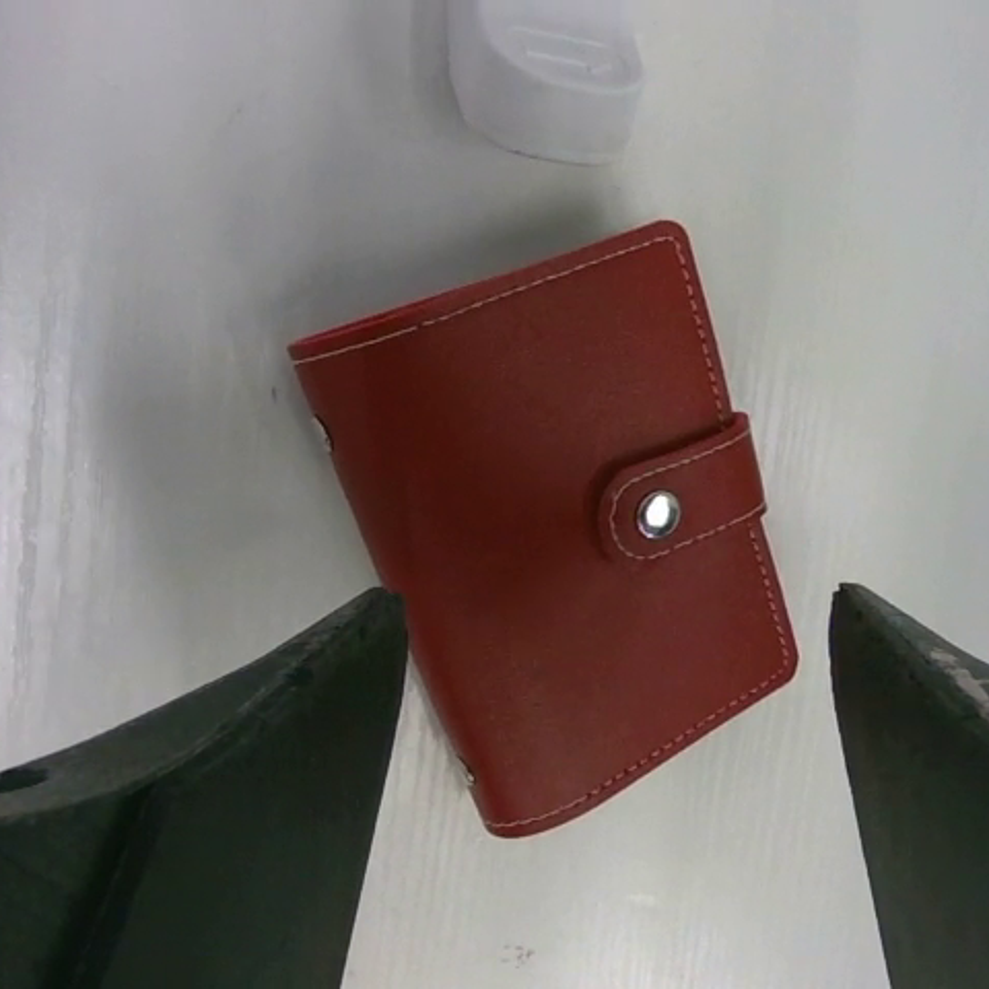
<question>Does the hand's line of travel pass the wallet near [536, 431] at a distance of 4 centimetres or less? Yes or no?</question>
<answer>Yes</answer>
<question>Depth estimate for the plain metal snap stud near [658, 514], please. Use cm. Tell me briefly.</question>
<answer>It's roughly 17.3 centimetres from the lens.</answer>
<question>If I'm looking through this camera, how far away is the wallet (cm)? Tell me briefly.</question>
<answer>The depth is 16.2 centimetres.</answer>
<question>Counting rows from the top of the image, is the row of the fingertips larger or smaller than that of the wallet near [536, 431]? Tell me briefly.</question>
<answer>The row number is larger for the fingertips.</answer>
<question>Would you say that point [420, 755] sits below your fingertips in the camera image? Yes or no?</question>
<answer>Yes.</answer>
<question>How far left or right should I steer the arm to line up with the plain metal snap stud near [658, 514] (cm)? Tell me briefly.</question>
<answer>About 0.8 centimetres to the right, I think.</answer>
